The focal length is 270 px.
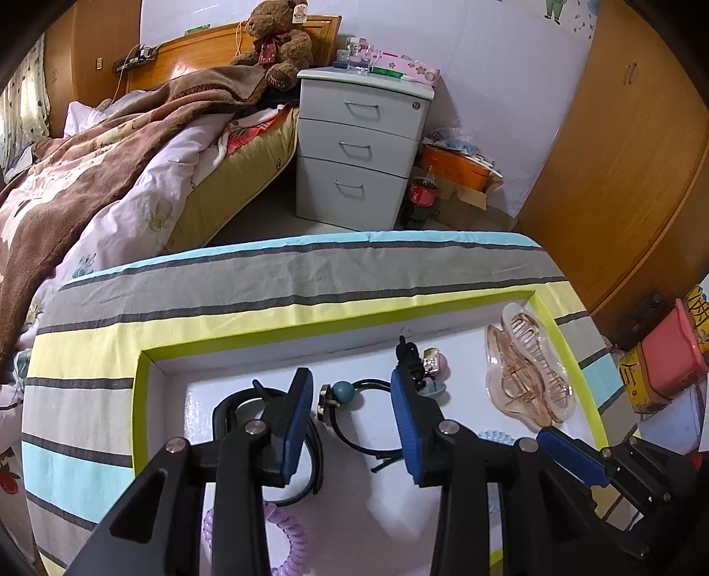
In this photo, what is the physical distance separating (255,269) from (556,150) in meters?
1.33

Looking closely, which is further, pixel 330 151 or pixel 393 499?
pixel 330 151

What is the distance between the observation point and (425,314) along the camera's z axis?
6.51 inches

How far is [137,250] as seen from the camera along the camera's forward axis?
32.5cm

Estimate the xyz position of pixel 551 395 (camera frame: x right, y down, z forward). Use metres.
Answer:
(0.126, 0.057, 0.131)

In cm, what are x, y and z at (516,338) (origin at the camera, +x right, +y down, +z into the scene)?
(10.6, 2.1, 15.1)

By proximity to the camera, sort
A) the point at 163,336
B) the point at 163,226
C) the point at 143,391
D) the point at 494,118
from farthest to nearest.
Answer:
the point at 494,118 > the point at 163,226 > the point at 163,336 > the point at 143,391

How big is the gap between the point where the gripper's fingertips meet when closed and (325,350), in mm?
35

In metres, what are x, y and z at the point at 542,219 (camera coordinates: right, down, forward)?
(0.823, -0.365, 0.917)

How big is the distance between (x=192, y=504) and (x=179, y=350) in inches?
3.56

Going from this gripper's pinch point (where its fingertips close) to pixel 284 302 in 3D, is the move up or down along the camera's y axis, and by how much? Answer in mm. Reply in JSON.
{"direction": "up", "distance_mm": 36}

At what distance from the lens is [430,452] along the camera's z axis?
0.224 feet

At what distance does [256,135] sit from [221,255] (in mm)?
645

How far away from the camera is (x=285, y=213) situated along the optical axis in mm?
1029

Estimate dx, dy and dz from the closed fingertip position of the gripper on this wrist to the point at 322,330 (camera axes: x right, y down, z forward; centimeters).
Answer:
(-1.5, -2.1, 1.7)

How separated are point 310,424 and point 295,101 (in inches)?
37.91

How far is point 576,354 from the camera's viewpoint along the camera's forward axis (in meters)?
0.20

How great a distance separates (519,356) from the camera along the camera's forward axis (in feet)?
0.48

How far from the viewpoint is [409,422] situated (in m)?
0.08

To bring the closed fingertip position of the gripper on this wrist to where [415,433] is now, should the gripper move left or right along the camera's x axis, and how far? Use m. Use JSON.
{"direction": "right", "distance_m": 0.020}

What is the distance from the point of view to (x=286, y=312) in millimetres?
180

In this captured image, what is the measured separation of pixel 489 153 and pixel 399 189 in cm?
60.4

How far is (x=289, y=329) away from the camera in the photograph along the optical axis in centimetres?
13.9

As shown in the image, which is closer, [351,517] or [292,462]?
[292,462]

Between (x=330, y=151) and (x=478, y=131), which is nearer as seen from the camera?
(x=330, y=151)

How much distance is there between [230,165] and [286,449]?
697 millimetres

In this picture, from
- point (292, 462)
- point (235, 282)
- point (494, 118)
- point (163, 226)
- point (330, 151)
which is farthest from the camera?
point (494, 118)
